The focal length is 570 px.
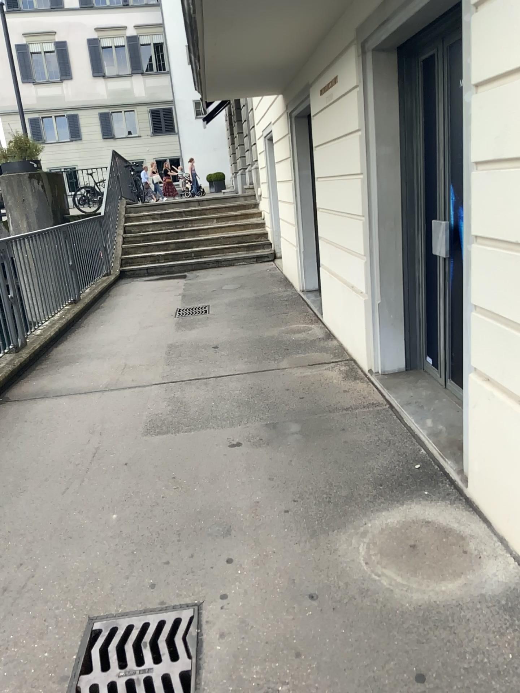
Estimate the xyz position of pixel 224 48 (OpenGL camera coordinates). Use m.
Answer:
(-0.27, 2.27, -4.50)

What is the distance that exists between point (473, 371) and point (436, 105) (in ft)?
5.52

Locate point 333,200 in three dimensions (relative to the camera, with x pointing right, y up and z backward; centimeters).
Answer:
(60, 112, -464)

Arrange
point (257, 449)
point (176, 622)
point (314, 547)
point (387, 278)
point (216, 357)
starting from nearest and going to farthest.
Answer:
point (176, 622)
point (314, 547)
point (257, 449)
point (387, 278)
point (216, 357)

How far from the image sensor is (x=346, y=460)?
2969 mm

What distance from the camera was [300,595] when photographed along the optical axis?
2053 mm

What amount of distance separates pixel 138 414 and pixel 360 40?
9.04 feet

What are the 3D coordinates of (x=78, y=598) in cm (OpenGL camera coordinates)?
(-68, -97, -216)

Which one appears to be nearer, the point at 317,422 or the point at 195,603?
the point at 195,603

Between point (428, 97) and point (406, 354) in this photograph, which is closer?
point (428, 97)

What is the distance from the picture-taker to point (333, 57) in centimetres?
405

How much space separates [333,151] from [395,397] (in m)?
2.03

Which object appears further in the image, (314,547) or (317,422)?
(317,422)

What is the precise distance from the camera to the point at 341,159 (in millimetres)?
4242

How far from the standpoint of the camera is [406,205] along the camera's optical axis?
374 centimetres

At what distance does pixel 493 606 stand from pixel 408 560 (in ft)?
1.11

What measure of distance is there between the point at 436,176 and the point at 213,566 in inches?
97.4

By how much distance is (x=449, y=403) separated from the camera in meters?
3.49

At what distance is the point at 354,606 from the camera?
77.6 inches

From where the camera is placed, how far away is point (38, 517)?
8.93ft

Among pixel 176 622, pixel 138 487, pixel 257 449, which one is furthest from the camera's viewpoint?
pixel 257 449

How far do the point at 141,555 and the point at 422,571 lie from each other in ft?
3.69

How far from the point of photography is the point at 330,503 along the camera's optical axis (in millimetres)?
2604
